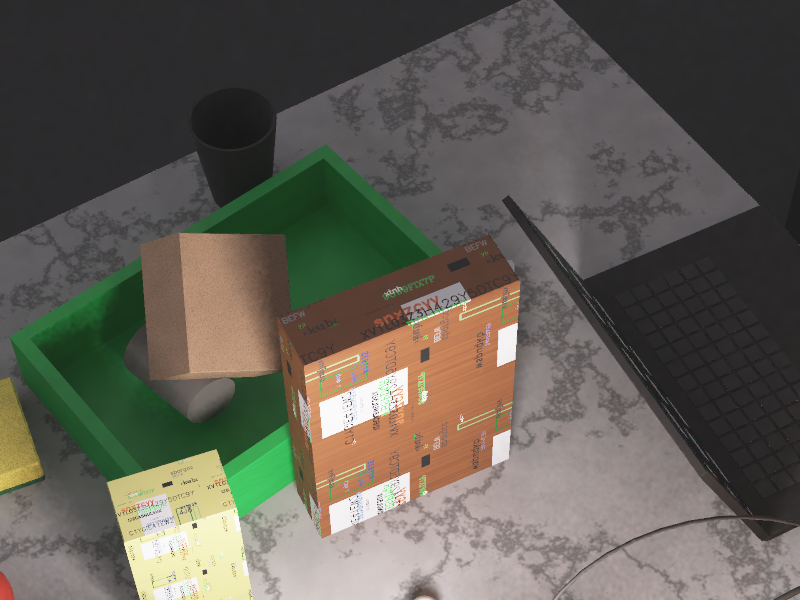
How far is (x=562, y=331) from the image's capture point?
5.677 ft

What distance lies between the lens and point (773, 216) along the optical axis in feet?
5.907

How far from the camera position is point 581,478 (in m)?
1.628

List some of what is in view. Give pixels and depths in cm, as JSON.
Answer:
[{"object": "box", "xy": [401, 383], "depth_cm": 145.6}]

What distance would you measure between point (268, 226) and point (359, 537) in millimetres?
365

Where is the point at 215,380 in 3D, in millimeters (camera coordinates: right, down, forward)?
(-172, 75, 1618)

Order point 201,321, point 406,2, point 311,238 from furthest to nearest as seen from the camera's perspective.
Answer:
1. point 406,2
2. point 311,238
3. point 201,321

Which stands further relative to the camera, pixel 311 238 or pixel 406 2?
pixel 406 2

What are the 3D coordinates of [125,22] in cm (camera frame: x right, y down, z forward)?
(-48.3, -48.8, 305.8)

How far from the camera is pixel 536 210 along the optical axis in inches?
71.88

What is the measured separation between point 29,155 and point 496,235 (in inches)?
50.91

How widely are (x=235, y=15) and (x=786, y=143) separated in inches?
38.56

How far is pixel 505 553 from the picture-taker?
5.187 ft

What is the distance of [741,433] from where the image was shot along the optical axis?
64.55 inches

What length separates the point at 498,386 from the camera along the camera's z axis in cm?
153.3

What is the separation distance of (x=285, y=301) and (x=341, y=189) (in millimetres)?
217

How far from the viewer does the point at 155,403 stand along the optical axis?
1.682m

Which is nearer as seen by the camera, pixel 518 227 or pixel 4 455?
pixel 4 455
